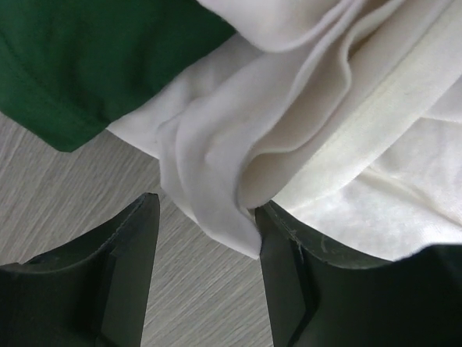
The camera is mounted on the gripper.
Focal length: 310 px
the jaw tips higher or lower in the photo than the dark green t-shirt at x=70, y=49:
lower
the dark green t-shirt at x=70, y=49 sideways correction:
left by 2.4 inches
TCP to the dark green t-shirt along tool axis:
1.9 inches
